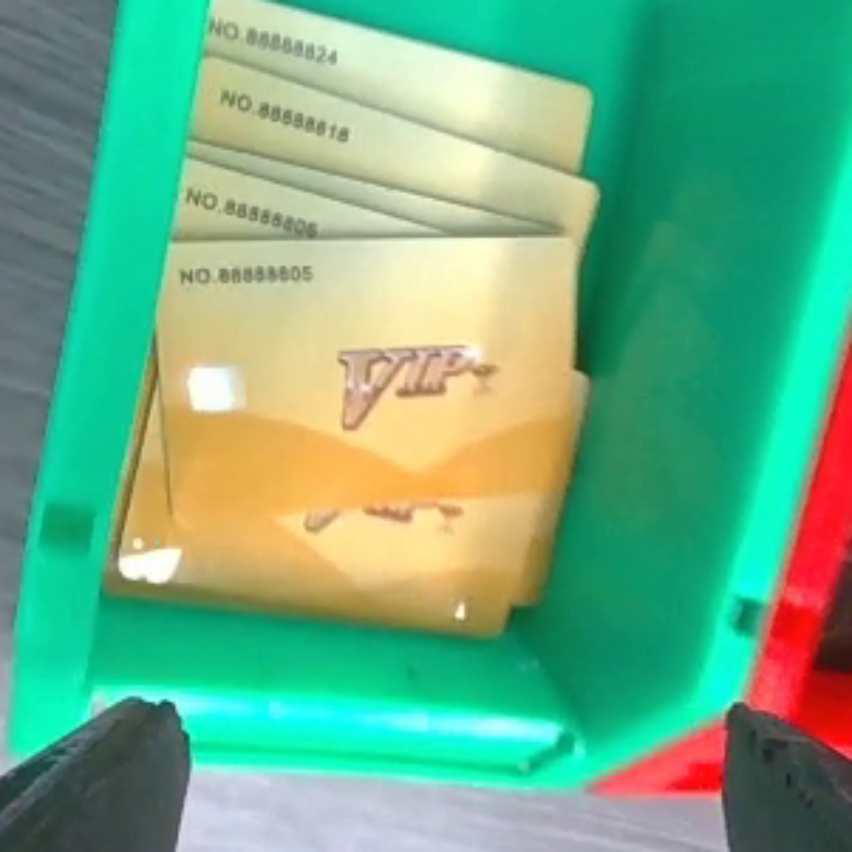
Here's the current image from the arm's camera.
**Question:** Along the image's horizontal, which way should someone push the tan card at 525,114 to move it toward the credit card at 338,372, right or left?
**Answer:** left

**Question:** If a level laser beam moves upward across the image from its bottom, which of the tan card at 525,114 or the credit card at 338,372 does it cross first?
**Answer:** the credit card

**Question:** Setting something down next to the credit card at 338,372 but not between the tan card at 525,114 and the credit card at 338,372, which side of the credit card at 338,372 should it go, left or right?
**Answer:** left

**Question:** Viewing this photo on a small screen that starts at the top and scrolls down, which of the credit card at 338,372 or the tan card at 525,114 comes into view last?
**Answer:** the credit card

